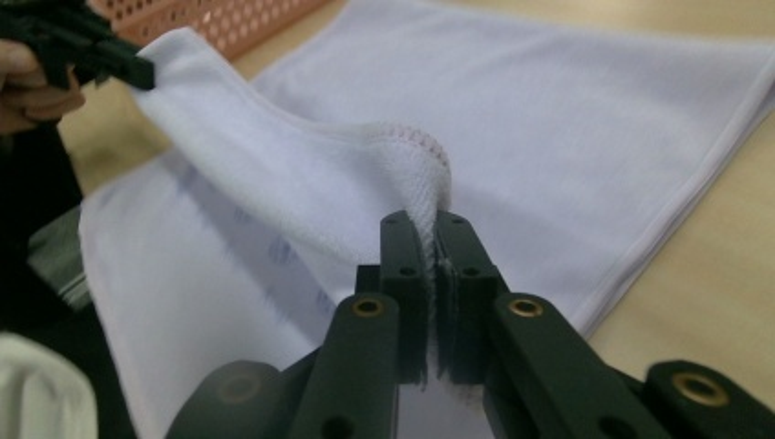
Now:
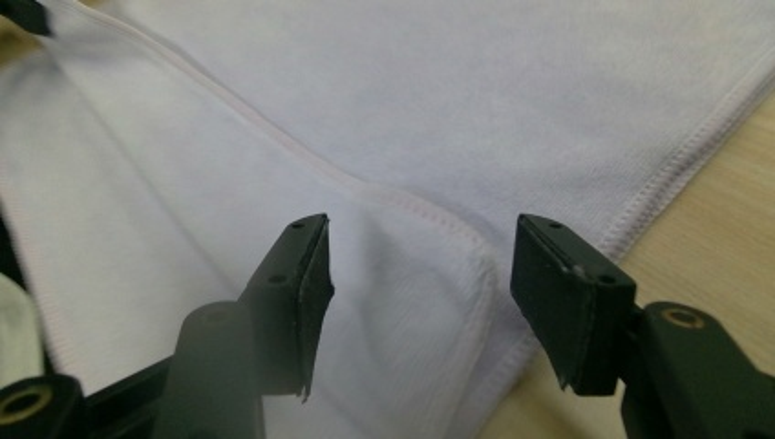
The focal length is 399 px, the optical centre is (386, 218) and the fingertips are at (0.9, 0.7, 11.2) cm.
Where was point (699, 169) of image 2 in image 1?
[634, 280]
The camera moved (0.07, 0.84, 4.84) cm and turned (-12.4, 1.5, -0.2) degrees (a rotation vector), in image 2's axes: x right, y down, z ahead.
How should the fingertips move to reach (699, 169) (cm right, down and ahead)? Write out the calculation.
Same point in image 1: (634, 280)
Lens distortion: small
With the camera's turn undone = (634, 280) rotated by (12.4, -1.5, 0.2) degrees = (617, 194)
Shift in x = 617 − 699 = -82 px
Pixels from centre = 617 − 386 = 231 px
Depth = (focal length × move right − pixels from centre × move ahead) / shift = (399 × 0.07 − 231 × 4.84) / (-82) = (27.93 − 1118.04) / (-82) = -1090.11 / (-82) = 13.3 cm
Right of the camera = (x − centre x) × depth / focal length = (699 − 386) × 13.3 / 399 = 10.4 cm
Down from the camera = (y − centre y) × depth / focal length = (169 − 218) × 13.3 / 399 = -1.6 cm
Offset = (right, down, depth) − fingertips = (10.4, -1.6, 13.3) − (0.9, 0.7, 11.2) = (9.5, -2.3, 2.1) cm
Between the fingers? no
